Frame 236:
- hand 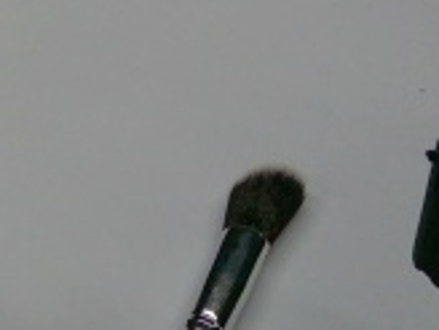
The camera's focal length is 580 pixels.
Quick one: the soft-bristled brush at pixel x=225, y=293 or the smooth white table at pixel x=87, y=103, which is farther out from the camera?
the smooth white table
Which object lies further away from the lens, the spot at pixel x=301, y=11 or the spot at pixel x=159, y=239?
the spot at pixel x=301, y=11
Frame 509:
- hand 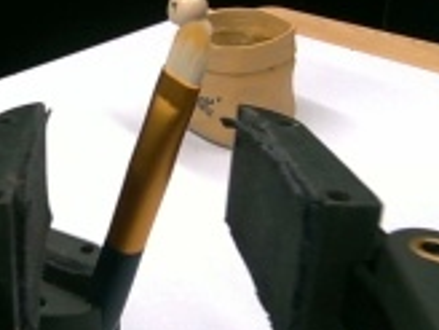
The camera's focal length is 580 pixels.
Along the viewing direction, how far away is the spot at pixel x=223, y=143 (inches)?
approx. 16.3 in
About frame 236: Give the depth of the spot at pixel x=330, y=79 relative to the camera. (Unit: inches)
approx. 11.6 in
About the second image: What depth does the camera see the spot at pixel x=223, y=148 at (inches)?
approx. 16.5 in
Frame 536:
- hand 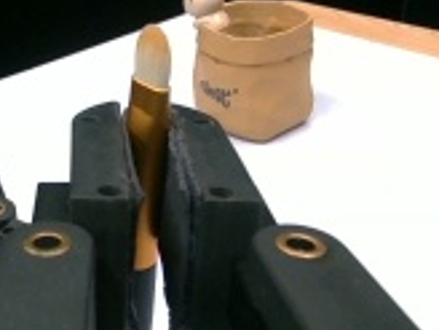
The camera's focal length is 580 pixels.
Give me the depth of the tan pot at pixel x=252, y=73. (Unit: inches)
approx. 15.3 in
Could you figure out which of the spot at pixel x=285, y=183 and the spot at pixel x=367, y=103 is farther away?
the spot at pixel x=367, y=103
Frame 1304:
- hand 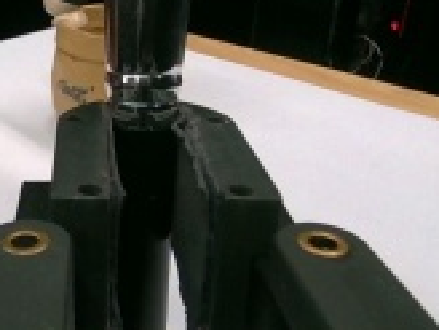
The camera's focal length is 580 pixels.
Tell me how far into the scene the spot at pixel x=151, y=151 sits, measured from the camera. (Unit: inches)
approx. 3.8 in
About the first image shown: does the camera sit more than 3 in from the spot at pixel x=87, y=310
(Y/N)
Y
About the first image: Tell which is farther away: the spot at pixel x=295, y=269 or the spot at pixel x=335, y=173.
the spot at pixel x=335, y=173
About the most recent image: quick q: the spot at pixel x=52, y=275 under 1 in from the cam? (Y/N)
N
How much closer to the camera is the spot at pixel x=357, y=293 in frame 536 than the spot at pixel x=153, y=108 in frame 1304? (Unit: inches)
1.2 in
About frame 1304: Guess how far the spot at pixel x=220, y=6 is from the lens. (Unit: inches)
approx. 60.8 in
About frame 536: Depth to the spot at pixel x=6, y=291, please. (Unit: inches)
approx. 2.3 in
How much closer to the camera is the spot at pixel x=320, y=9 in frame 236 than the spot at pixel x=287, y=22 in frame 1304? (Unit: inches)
49.2 in
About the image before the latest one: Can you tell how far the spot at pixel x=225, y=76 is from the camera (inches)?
approx. 15.7 in
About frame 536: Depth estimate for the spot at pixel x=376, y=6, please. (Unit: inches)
approx. 60.1 in
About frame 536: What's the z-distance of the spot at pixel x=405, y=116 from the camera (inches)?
approx. 17.3 in
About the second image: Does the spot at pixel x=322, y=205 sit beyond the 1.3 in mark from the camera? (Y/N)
Y
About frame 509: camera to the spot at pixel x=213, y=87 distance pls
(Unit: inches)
approx. 15.6 in
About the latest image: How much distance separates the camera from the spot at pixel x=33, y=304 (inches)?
approx. 2.3 in
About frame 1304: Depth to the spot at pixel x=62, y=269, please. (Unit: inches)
approx. 2.6 in
